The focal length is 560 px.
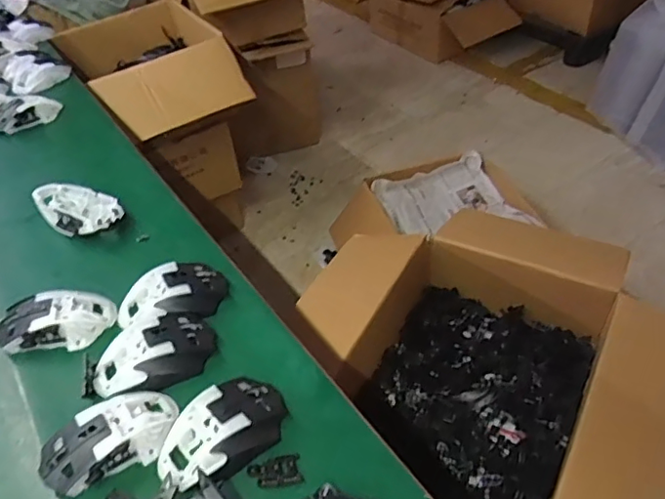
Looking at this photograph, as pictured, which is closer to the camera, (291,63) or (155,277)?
(155,277)

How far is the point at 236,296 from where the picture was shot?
0.637 m

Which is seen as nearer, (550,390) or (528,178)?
(550,390)

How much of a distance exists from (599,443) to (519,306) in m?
0.362

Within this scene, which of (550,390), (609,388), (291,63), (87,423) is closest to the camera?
(87,423)

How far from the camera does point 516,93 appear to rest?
6.898 feet

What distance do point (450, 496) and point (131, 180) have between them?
67.8 cm

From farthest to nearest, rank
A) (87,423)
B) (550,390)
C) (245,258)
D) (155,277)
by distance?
(245,258) → (550,390) → (155,277) → (87,423)

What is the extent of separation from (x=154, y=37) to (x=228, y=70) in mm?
400

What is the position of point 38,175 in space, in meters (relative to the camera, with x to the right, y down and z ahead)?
(-0.428, -0.108, 0.819)

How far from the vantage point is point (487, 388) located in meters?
1.011

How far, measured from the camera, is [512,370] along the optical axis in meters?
1.030

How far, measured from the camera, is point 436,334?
1.093 m

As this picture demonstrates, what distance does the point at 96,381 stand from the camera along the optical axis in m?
0.541

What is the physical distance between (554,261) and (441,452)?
0.390 m

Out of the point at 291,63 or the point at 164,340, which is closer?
the point at 164,340

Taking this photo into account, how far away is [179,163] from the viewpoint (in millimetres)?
1440

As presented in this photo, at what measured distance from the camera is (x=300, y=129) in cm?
196.0

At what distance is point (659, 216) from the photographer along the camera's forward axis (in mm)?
1571

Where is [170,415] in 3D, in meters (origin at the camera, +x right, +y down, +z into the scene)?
(-0.148, 0.152, 0.515)

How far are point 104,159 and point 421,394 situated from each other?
0.665 m

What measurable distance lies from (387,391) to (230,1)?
3.834 ft

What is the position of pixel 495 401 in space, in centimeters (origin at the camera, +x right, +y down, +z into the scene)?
(28.6, 26.7, 99.0)
